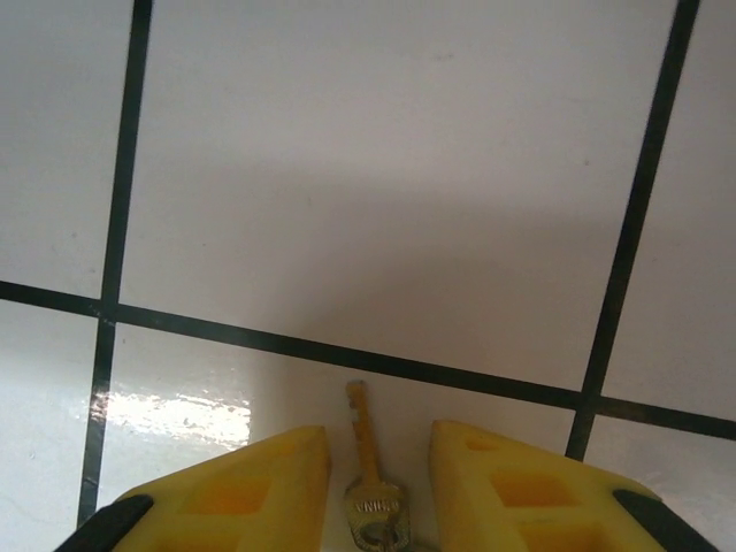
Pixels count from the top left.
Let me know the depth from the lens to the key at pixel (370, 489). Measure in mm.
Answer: Estimated at 93 millimeters.
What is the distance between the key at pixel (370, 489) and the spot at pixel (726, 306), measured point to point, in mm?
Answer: Approximately 78 millimeters.
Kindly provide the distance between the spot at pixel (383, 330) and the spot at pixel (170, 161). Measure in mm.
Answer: Roughly 54 millimeters.
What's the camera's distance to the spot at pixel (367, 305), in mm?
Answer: 90 millimeters.
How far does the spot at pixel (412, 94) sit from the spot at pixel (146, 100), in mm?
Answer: Straight line: 52 millimeters.
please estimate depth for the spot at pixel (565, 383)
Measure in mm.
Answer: The camera is 90 millimeters from the spot at pixel (565, 383).
